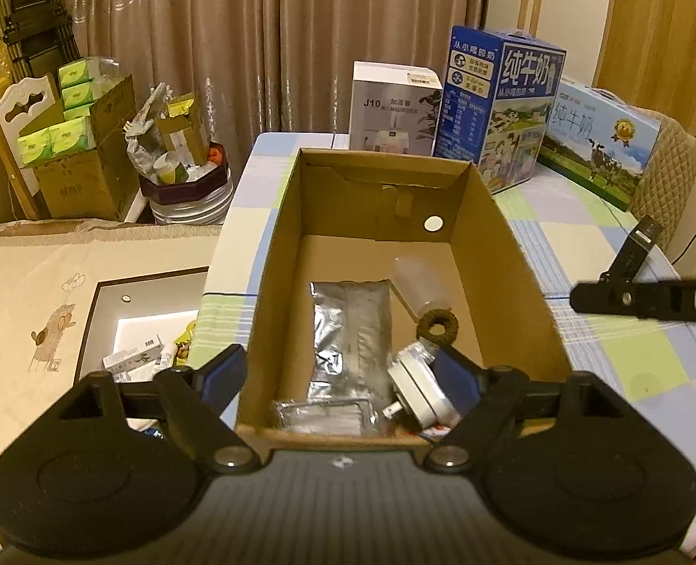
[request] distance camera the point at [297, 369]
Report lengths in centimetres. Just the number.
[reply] 34.2
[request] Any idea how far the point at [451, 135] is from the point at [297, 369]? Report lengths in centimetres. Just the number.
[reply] 42.2
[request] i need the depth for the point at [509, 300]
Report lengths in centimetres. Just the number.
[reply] 31.6
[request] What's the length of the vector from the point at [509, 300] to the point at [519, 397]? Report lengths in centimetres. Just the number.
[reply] 25.7
